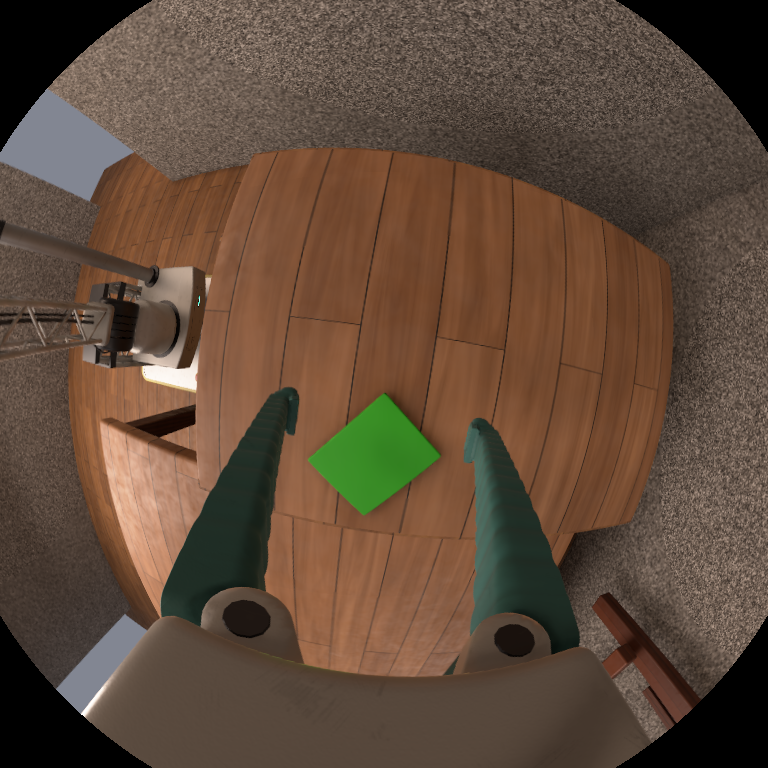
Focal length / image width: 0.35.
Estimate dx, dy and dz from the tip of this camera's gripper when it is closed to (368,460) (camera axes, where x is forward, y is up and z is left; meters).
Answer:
(0.091, -0.069, 0.022)

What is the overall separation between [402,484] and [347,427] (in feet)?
0.400

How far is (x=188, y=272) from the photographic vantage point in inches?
27.77

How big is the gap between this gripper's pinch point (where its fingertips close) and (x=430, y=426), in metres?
0.119

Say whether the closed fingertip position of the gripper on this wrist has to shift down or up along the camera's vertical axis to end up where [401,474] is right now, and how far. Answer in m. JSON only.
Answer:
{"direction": "down", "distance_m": 0.092}

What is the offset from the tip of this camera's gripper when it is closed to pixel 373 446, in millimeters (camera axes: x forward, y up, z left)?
(89, -47, 14)

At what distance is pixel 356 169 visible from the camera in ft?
1.170

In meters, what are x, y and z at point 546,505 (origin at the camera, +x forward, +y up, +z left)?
(0.406, -0.227, -0.304)

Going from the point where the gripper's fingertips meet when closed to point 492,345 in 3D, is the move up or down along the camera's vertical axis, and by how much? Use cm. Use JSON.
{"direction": "up", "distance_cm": 10.2}

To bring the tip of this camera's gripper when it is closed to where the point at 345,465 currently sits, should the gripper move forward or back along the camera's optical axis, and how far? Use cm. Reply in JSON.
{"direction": "forward", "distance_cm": 9.2}

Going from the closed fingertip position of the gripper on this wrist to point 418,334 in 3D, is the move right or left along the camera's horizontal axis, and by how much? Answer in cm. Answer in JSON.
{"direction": "right", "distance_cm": 5.1}

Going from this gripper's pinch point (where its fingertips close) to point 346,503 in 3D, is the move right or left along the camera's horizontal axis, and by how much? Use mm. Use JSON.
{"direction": "left", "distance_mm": 60}

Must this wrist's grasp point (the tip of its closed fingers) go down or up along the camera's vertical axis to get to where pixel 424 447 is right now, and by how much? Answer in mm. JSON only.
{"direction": "down", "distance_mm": 49}

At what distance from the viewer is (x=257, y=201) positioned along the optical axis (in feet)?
1.187

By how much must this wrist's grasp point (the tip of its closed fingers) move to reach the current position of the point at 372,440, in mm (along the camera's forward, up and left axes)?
(88, -38, 16)

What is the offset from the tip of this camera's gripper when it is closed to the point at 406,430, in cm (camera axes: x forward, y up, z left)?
(8.6, -2.3, -3.4)

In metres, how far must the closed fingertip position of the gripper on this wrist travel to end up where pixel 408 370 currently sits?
0.114

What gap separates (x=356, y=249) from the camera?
1.217ft

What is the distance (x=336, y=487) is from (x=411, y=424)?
153 mm
